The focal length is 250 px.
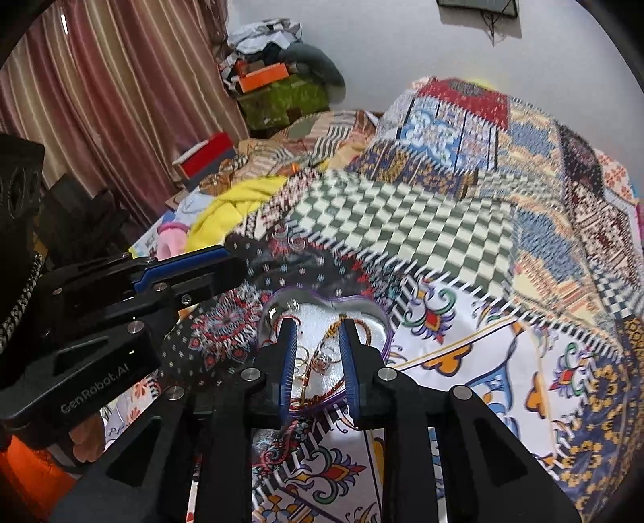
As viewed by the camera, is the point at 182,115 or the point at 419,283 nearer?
the point at 419,283

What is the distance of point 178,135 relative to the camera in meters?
1.318

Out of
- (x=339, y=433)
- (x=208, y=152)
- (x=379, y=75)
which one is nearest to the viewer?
(x=339, y=433)

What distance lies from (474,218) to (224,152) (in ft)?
3.613

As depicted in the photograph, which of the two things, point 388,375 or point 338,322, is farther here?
point 338,322

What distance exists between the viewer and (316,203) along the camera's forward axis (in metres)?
0.284

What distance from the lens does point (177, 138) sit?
52.29 inches

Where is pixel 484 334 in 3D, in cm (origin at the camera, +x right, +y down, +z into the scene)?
(12.5, 5.0, 14.6)

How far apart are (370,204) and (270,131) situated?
1.473 m

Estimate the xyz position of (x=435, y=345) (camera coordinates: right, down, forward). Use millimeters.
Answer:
(93, 61, 168)

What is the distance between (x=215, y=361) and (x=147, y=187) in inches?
63.07

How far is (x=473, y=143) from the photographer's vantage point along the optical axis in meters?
0.397

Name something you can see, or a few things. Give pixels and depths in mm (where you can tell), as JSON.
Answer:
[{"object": "gold-and-red bangle", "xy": [356, 326]}, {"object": "purple heart-shaped tin", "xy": [362, 300], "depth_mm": 184}, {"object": "patchwork bedspread", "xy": [423, 217], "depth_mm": 234}, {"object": "red box", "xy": [205, 159], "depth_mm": 972}, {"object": "striped curtain", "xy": [100, 100]}]

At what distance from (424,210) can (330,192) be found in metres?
0.115

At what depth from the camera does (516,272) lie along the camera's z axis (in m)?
0.166

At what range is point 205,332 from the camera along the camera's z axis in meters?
0.227

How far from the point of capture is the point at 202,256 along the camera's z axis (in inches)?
4.85

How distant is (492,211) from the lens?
0.716 ft
